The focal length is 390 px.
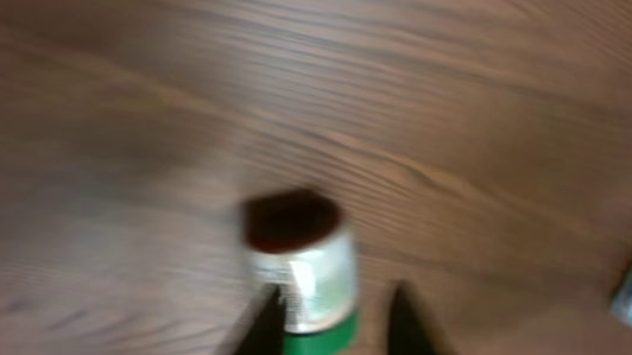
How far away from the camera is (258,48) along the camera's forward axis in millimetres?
225

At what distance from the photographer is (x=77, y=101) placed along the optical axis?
0.688ft

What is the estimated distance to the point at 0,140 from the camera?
8.15 inches

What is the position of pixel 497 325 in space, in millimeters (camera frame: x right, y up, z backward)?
(174, -143, -375)

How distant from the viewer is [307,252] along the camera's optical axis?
207 mm

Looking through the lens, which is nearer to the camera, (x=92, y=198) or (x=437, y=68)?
(x=92, y=198)

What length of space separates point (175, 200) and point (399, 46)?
174 mm

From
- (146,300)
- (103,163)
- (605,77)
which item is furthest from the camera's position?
(605,77)

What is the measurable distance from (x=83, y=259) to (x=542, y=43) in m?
0.346

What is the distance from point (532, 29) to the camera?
0.268 meters

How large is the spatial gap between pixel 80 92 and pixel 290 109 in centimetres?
11.9

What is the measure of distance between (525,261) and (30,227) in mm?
386

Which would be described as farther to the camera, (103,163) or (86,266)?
(86,266)

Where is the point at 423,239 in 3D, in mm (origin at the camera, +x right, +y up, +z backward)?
(86, -49, -311)

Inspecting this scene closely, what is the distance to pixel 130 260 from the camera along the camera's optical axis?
0.828 ft

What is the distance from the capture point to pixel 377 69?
24.9 centimetres

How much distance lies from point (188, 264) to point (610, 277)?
1.343 feet

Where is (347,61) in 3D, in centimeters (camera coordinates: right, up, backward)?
(2.0, 7.3, -24.1)

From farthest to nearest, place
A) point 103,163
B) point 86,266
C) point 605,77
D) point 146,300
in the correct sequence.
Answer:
point 605,77
point 146,300
point 86,266
point 103,163

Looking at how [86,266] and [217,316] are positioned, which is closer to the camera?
[86,266]

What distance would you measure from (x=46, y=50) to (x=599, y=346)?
574 mm

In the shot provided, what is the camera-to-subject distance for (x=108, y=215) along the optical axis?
9.36 inches

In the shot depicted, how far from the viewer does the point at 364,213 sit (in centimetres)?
28.7
